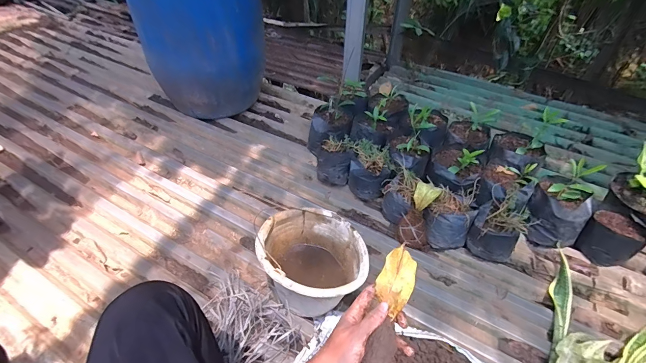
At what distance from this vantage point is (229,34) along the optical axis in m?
1.128

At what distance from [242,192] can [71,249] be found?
474 mm

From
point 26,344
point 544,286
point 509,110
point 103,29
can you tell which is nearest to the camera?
point 26,344

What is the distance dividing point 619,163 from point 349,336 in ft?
4.482

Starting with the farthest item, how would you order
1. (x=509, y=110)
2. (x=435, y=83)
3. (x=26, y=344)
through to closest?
(x=435, y=83) > (x=509, y=110) > (x=26, y=344)

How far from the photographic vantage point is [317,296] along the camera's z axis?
2.152 ft

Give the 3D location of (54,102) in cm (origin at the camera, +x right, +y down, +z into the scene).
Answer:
(-113.8, -33.4, 141.7)

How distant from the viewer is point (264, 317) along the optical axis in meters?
0.762

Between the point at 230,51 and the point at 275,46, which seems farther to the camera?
the point at 275,46

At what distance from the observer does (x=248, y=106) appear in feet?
4.523

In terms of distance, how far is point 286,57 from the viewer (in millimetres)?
1777

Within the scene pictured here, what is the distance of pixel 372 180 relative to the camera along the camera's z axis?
1.018 m

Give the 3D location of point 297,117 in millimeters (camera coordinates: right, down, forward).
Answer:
(-108, -273, 1423)

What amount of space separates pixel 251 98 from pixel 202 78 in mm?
220

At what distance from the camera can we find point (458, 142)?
3.471ft

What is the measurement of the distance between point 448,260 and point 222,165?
31.20 inches

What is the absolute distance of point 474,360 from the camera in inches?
25.16

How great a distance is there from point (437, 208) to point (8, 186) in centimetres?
128.4

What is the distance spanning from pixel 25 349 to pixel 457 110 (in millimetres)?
1558

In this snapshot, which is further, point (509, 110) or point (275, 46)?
point (275, 46)

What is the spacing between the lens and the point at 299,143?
131.7 cm

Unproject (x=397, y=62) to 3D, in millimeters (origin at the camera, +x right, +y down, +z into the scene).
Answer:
(393, -625, 1757)

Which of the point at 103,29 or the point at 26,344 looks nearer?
the point at 26,344
